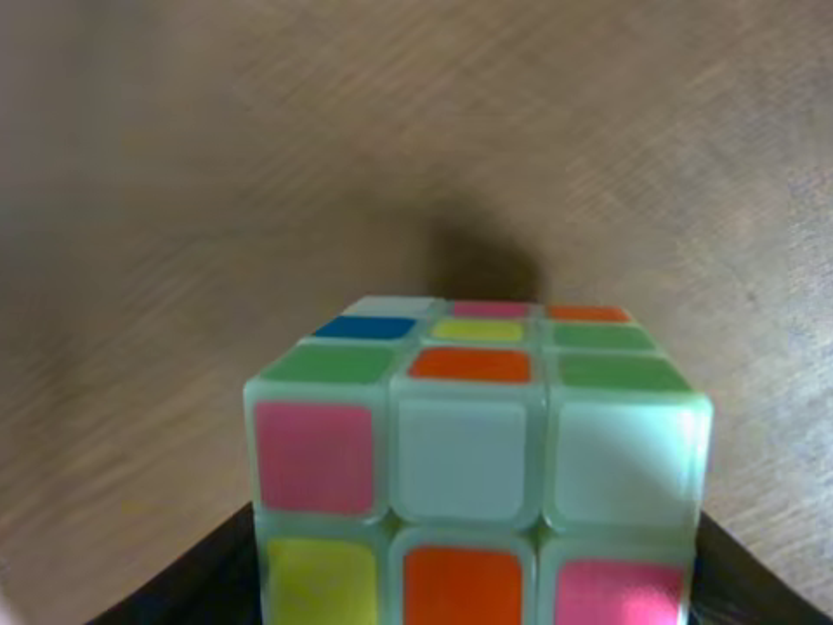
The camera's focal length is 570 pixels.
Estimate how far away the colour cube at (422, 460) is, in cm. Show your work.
Physical size ≈ 5.5 cm
Edge pixels: (252, 460), (705, 460)
Apparent size = 705 − 252 = 453 px
Depth = focal length × physical size ÷ apparent size = 570 × 5.5 ÷ 453 = 6.9 cm
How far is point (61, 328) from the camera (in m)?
0.158
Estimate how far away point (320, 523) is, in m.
0.071
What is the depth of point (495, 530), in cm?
6.9
